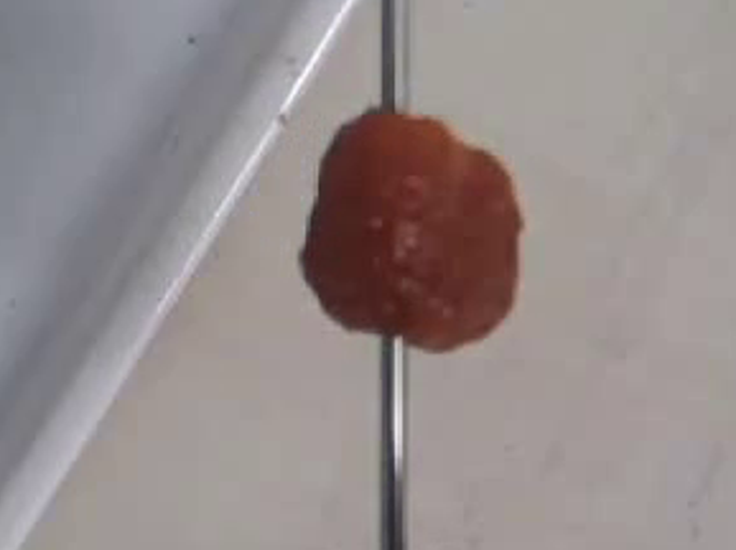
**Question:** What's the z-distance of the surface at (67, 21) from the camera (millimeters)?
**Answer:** around 197 millimeters

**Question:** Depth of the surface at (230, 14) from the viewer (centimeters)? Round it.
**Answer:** around 19 centimeters

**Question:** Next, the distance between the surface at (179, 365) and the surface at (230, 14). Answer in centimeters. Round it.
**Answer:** around 5 centimeters

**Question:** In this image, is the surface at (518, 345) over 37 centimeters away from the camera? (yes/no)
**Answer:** no

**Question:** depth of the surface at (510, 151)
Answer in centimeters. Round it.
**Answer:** around 18 centimeters

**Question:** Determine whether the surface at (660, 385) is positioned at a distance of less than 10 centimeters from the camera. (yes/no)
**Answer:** no

